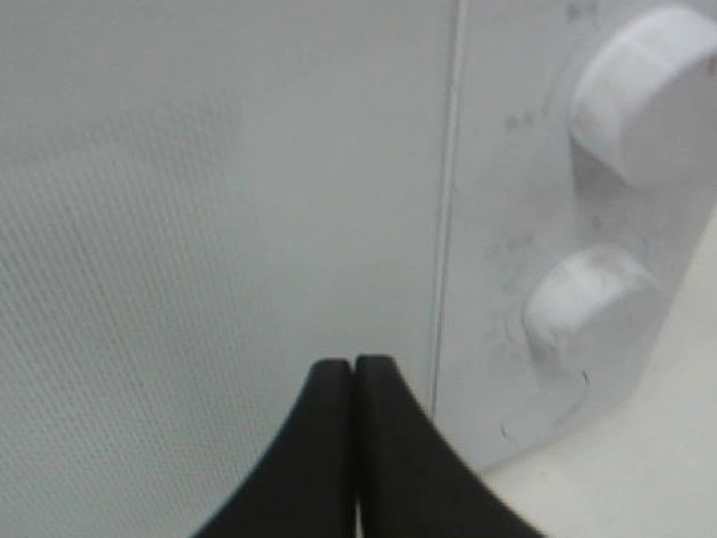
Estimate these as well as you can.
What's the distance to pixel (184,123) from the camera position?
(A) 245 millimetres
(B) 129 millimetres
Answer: B
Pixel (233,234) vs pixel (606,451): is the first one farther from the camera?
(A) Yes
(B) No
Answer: B
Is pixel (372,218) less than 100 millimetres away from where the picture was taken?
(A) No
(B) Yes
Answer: A
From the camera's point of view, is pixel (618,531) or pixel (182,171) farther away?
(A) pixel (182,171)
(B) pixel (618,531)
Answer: B
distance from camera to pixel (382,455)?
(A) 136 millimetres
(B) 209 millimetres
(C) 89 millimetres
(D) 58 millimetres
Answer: C
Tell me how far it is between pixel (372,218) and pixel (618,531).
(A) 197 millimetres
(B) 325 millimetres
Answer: A
